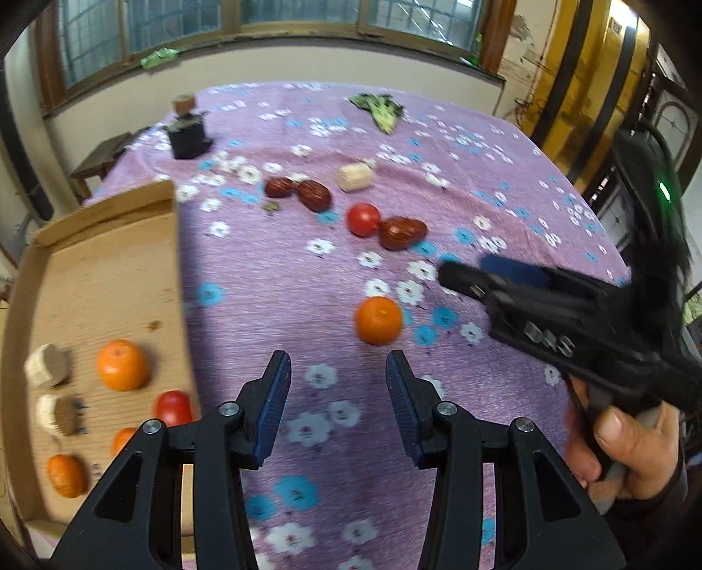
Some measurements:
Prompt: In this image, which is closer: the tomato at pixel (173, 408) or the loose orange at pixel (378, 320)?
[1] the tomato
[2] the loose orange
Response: 1

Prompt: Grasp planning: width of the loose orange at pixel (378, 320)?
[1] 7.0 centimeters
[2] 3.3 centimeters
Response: 2

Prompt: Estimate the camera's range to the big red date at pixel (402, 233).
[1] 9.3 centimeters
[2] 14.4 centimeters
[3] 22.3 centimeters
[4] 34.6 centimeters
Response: 3

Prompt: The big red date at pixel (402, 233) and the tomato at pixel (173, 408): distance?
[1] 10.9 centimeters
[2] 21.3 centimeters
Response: 2

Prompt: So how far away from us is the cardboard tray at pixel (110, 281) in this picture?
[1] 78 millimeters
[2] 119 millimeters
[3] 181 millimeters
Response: 3

